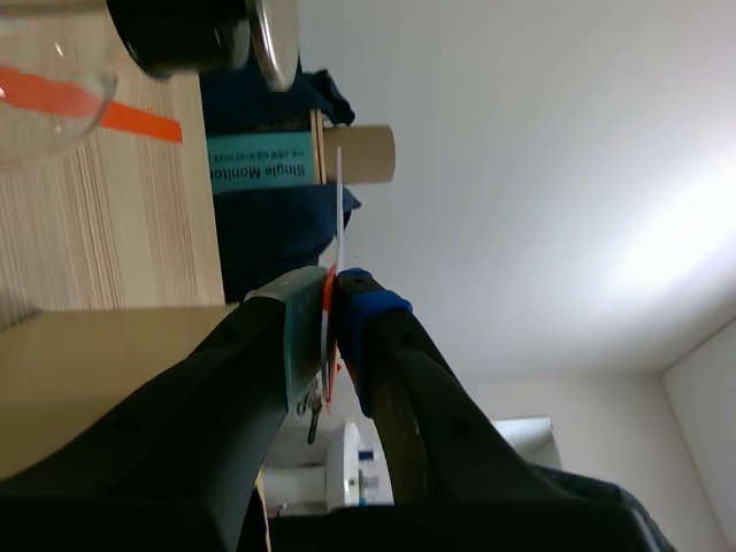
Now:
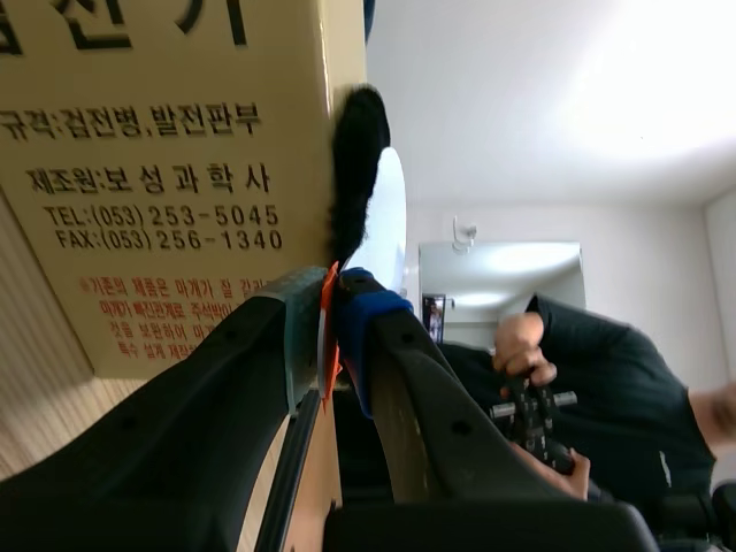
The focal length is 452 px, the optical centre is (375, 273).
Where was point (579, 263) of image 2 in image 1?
[551, 436]
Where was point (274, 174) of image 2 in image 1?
out of view
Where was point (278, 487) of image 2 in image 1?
out of view
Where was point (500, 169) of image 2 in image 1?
[464, 348]
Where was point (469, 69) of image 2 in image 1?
[422, 269]
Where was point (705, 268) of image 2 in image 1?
[679, 435]
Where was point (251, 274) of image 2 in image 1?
out of view
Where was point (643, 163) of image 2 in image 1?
[595, 338]
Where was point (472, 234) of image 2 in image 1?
hidden
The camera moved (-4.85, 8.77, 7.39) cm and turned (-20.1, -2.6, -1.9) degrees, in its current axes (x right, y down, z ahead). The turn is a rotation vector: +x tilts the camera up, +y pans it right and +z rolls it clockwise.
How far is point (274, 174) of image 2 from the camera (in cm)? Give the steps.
Match in image 1: out of view, so can't triangulate
Depth by eye ≈ 12.0 cm
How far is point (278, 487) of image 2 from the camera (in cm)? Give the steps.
Match in image 1: out of view, so can't triangulate
Depth by eye ≈ 43.4 cm
